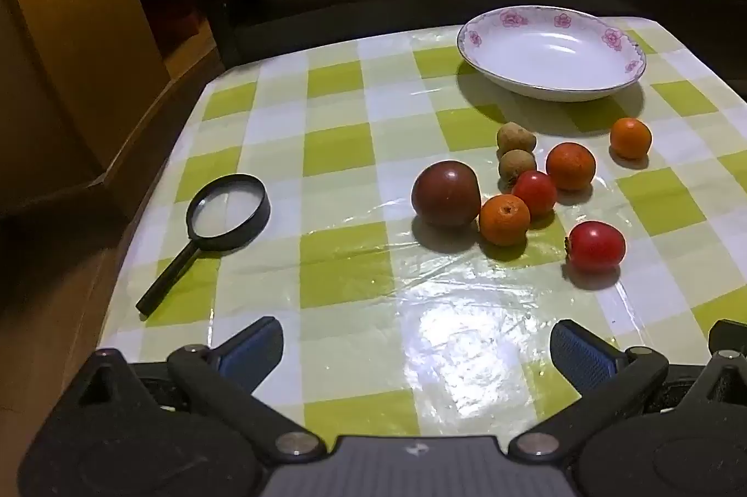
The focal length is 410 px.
For the white flowered plate versus the small red tomato at pixel (533, 186), the deeper object is the white flowered plate.
Looking through the camera, the small orange at pixel (503, 218) is about 0.232 metres away.
Measured across, the small orange at pixel (503, 218) comes to 0.030 metres.
